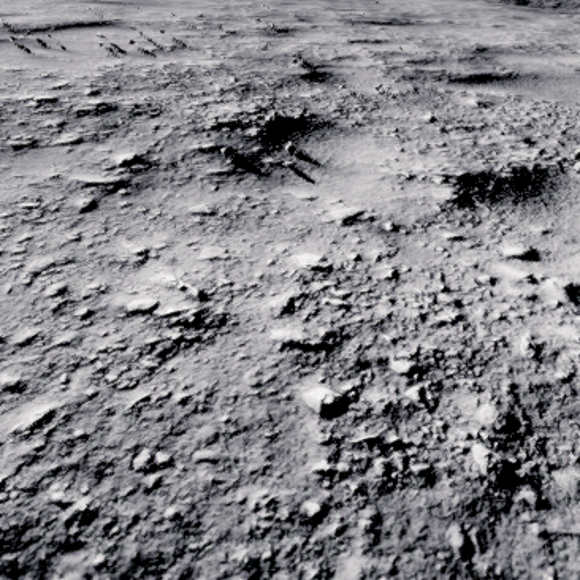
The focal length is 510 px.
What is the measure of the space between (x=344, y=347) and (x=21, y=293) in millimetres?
800

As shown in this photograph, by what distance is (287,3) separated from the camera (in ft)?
30.9

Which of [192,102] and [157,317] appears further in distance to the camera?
[192,102]

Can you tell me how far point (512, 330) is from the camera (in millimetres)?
1299

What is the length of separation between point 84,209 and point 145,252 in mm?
364

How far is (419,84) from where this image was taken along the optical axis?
370 cm

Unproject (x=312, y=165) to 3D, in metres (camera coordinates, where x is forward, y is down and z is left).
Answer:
(2.17, -0.52, -0.08)

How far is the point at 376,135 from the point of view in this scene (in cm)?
261

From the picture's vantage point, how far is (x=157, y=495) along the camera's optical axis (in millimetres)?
789

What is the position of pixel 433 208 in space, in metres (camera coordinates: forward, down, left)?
(1.89, -0.29, -0.49)

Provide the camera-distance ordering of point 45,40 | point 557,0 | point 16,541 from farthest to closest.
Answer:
point 557,0, point 45,40, point 16,541

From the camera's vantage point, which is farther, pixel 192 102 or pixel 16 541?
pixel 192 102

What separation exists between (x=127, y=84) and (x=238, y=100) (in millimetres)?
725

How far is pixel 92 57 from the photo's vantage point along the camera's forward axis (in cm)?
363

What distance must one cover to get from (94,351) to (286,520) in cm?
54

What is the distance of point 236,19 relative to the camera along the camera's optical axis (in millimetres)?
6641

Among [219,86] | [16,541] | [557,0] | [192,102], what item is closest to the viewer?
[16,541]

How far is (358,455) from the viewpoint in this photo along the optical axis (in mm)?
915

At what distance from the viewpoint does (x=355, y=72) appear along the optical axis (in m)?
3.95

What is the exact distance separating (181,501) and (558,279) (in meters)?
1.24

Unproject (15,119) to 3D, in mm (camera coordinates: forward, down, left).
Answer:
(2327, -834, 1347)

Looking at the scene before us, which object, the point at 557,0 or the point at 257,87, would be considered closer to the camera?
the point at 257,87

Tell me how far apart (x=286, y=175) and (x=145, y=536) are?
1.57 meters
